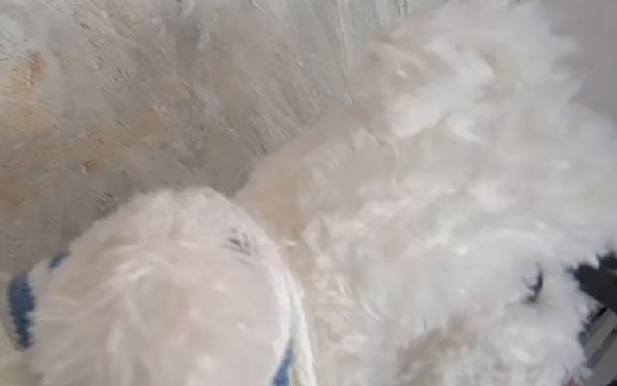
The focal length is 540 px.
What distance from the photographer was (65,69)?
0.924 ft

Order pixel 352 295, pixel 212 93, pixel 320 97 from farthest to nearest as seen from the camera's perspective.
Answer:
1. pixel 320 97
2. pixel 212 93
3. pixel 352 295

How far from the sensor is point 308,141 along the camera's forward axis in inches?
6.71

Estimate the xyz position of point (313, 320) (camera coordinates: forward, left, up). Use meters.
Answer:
(0.154, 0.000, -0.033)

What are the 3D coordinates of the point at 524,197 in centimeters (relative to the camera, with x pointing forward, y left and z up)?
(17.3, -5.4, -0.2)

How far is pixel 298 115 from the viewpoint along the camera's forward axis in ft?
1.418

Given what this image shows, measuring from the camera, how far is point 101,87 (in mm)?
299

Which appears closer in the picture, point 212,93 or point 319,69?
point 212,93

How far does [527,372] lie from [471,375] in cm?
1.5

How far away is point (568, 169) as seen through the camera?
0.177 m

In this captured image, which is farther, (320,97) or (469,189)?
(320,97)

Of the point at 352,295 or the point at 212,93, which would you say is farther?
the point at 212,93

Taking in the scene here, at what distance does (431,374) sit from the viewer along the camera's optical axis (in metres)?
0.163

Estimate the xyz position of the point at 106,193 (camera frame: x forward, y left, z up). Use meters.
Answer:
(0.277, 0.110, -0.001)

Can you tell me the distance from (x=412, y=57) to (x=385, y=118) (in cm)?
1.8

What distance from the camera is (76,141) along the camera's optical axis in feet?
0.893

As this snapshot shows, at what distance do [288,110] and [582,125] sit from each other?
26.1cm

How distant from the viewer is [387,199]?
161 millimetres

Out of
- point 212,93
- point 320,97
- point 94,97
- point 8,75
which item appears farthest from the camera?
point 320,97

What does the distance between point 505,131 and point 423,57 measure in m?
0.029

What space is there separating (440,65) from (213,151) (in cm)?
20.6

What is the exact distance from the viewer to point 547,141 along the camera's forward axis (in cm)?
17.7
